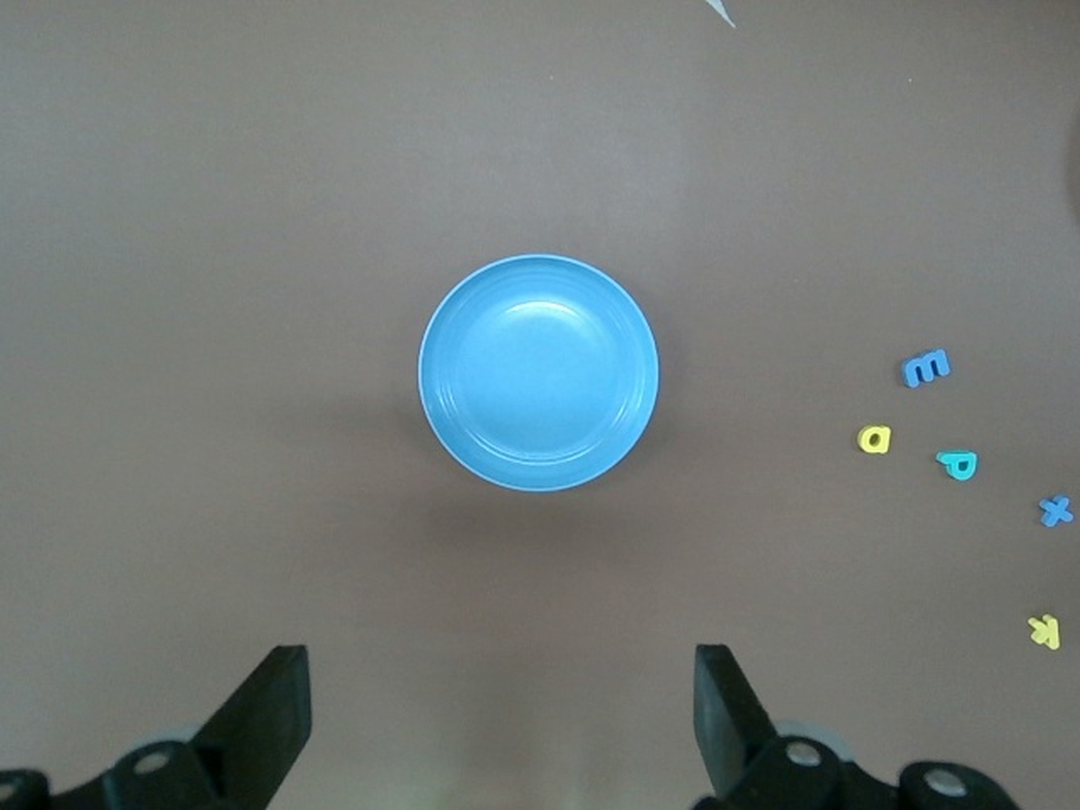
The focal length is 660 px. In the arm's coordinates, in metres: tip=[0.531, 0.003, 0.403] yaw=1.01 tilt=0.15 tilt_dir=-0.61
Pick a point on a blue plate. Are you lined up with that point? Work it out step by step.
Blue plate: pixel (537, 370)
Where the gripper would land: (536, 375)
Error right in the picture ≈ 0.001 m
Error up in the picture ≈ 0.004 m
Picture right, in the arm's axes = (cos(yaw), sin(yaw)) = (cos(1.01), sin(1.01)) = (0.532, 0.847)
Picture up, in the arm's axes = (-sin(yaw), cos(yaw)) = (-0.847, 0.532)
Move = error right × picture right + error up × picture up = 0.001 × (0.532, 0.847) + 0.004 × (-0.847, 0.532) = (-0.003, 0.003) m
New position = tip + move = (0.531, 0.003) + (-0.003, 0.003) = (0.528, 0.006) m
Length of the move = √((-0.003)² + 0.003²) = 0.004 m
Lined up (within 0.02 m)? 0.004 < 0.02, so yes
